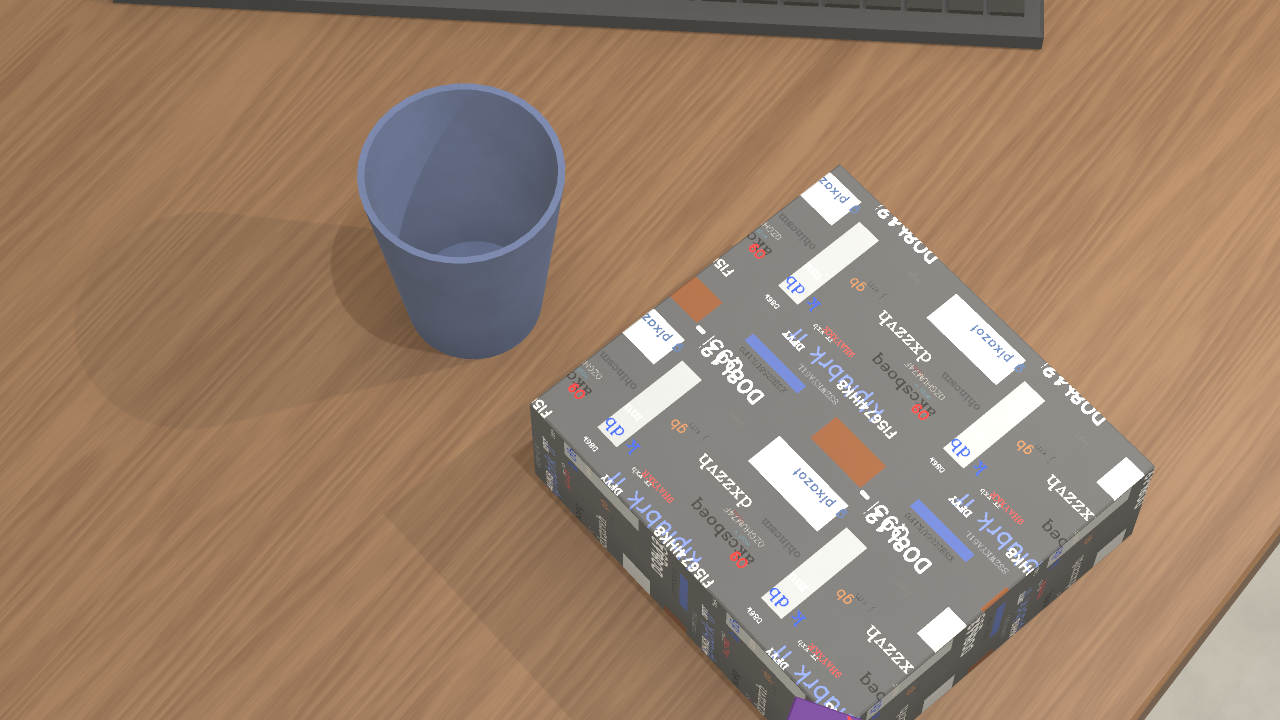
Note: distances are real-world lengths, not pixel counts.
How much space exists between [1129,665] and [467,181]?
353 mm

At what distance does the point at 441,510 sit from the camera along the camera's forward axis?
133.6cm

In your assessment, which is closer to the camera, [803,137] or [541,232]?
[541,232]

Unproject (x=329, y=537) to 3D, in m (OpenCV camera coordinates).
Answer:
(-0.133, 0.076, 1.330)

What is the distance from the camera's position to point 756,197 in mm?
1406

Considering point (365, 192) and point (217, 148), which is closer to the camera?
point (365, 192)

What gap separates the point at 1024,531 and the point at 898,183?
0.219m

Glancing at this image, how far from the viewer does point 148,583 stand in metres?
1.321

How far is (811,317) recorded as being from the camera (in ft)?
4.260

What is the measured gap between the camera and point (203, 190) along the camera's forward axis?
1.408 meters

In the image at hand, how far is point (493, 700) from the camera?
1.297 m

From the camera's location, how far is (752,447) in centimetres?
127.1

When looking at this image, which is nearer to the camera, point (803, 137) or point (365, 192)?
point (365, 192)

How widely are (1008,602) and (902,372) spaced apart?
0.106 m

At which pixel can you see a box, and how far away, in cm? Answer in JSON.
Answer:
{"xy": [837, 463], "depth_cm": 126.8}

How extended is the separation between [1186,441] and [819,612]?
0.211m

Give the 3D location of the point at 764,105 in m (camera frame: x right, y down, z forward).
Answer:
(0.057, -0.117, 1.428)

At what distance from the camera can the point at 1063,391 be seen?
1283mm
